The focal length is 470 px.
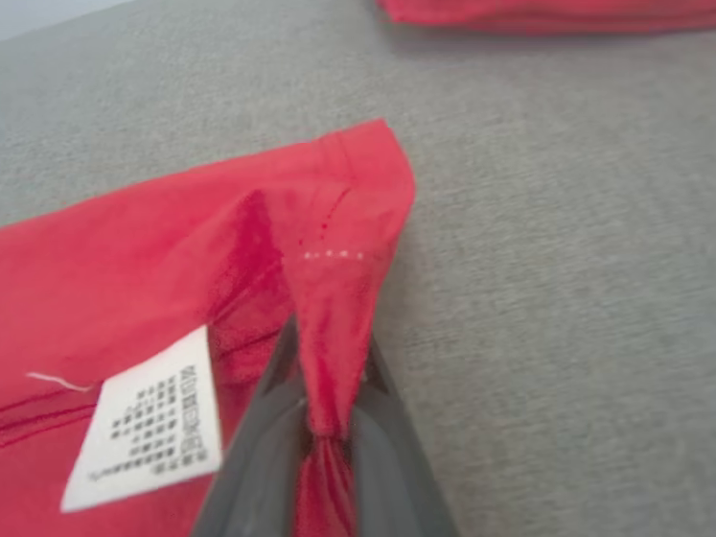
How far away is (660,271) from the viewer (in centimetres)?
13.0

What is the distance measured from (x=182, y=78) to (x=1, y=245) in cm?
11.2

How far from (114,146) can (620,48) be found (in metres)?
0.207

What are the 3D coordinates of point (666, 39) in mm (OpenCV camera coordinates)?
(124, -91, 197)

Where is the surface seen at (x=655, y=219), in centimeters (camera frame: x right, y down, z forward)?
(8.7, -1.4, 14.0)

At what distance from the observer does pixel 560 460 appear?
0.104 metres

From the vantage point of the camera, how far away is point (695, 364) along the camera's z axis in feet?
0.372

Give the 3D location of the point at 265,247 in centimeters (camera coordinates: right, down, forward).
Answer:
(-2.6, -0.6, 13.2)

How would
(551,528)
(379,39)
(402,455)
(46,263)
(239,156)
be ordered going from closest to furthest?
(402,455) < (551,528) < (46,263) < (239,156) < (379,39)

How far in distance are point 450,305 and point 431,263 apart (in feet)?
0.050

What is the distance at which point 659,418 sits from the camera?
0.350 feet

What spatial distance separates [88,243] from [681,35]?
23.8 centimetres

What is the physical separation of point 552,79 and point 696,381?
0.124 m

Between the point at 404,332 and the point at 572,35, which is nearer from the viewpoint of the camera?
the point at 404,332

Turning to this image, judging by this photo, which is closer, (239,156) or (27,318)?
(27,318)

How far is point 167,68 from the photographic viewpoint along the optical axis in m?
0.233

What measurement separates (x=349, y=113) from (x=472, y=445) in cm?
13.2

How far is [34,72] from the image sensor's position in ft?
0.859

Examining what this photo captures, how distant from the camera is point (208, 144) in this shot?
18.6 cm

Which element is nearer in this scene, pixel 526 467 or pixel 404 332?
pixel 526 467

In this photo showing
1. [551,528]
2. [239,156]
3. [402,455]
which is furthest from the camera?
[239,156]

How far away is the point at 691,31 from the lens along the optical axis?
0.200 metres

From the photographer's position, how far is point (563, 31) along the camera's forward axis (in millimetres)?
195
